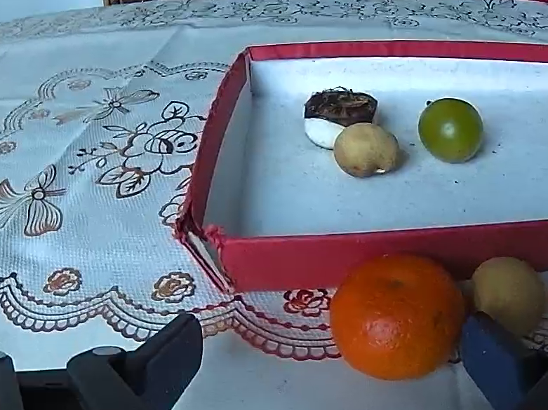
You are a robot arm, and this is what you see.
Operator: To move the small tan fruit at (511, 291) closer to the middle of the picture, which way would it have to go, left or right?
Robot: left
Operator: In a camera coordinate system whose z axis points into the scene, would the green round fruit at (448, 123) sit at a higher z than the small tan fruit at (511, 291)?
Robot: yes
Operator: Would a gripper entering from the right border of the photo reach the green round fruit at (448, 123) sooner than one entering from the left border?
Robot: yes
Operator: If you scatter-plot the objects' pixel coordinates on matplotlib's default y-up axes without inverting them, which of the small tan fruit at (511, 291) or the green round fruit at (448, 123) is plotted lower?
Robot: the green round fruit
